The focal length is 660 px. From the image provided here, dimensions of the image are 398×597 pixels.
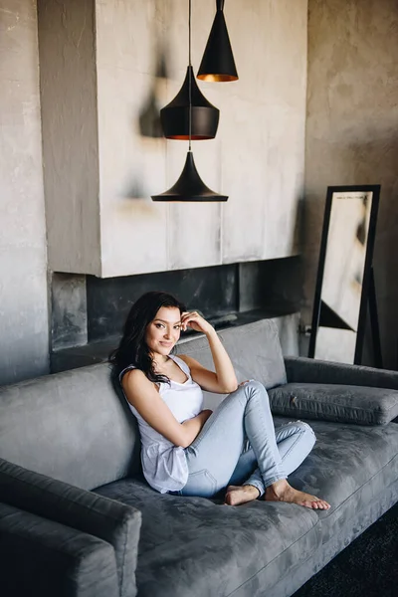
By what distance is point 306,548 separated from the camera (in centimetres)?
213

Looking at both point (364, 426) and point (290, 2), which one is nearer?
point (364, 426)

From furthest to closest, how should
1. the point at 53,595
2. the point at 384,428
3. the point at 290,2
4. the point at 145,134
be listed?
the point at 290,2 → the point at 145,134 → the point at 384,428 → the point at 53,595

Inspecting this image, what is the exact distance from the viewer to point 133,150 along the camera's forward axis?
3561 mm

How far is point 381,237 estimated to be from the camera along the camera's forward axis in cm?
478

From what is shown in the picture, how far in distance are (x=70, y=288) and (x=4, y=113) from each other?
3.27ft

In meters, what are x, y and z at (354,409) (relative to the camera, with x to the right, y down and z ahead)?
(0.69, 0.49, 2.96)

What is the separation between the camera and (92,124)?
3.34 meters

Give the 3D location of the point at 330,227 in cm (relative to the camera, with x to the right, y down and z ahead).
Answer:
(93, -50, 468)

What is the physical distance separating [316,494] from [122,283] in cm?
217

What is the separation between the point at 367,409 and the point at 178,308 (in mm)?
1054

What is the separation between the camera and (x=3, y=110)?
10.8 ft

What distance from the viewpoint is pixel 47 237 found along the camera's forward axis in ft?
11.8

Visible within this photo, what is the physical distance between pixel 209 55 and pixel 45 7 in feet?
2.87

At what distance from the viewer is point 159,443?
231 centimetres

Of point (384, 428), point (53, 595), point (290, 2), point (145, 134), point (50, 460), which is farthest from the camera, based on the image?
point (290, 2)

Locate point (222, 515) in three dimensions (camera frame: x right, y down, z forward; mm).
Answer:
(73, 675, 2064)

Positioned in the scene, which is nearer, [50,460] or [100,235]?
[50,460]

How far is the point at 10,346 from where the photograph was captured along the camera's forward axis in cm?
345

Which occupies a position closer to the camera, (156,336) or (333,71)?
(156,336)

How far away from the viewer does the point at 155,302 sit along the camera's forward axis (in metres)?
2.40

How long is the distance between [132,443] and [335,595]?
0.87 metres

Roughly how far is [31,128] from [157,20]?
36.4 inches
